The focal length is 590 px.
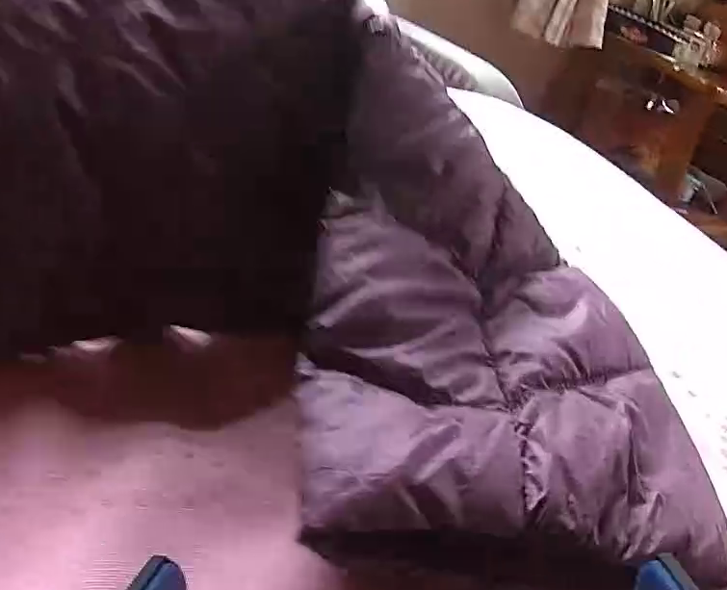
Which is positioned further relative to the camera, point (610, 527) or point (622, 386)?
point (622, 386)

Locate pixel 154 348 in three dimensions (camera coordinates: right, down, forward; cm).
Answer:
(-6.1, 1.4, 16.8)

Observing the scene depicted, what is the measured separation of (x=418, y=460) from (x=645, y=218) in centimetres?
27.1

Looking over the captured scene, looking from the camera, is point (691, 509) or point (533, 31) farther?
point (533, 31)

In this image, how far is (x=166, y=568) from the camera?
0.093 meters

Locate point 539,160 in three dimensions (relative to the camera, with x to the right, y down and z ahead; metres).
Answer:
(0.106, -0.086, 0.351)

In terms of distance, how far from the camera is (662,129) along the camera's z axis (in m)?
1.478

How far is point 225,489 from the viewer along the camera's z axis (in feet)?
0.423

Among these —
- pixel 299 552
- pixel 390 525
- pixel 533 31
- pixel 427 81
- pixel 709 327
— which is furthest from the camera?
pixel 533 31

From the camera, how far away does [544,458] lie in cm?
10.3

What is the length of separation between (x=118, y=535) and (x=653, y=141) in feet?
5.595

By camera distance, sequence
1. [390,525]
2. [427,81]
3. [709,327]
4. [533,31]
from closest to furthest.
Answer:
1. [390,525]
2. [427,81]
3. [709,327]
4. [533,31]

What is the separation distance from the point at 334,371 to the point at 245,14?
0.102m

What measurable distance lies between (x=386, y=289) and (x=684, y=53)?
1.712m

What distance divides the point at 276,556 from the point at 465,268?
0.078 metres

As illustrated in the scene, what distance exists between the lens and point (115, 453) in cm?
13.3

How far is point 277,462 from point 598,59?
1776 mm

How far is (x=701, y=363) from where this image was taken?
0.201 m

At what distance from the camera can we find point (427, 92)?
0.488 ft

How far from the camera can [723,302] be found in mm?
247

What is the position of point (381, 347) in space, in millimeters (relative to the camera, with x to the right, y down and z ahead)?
(4, 11, 119)

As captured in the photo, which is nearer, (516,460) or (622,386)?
(516,460)

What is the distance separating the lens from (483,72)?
740 mm
